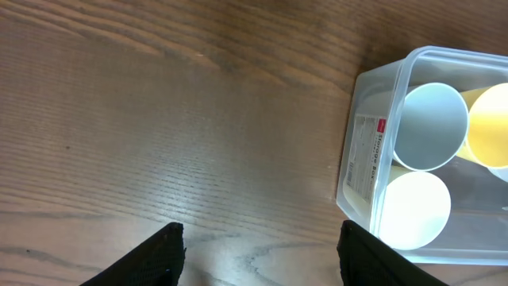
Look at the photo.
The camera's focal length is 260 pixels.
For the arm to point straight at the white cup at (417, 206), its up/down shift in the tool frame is 0.080m down.
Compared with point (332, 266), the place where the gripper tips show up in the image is higher.
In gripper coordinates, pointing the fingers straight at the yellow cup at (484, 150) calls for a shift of 0.214m to the right and 0.039m down.
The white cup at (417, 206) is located 0.201m from the end effector's fingertips.
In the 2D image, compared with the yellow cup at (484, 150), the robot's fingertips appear lower.
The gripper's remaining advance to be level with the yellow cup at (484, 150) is 0.141m.
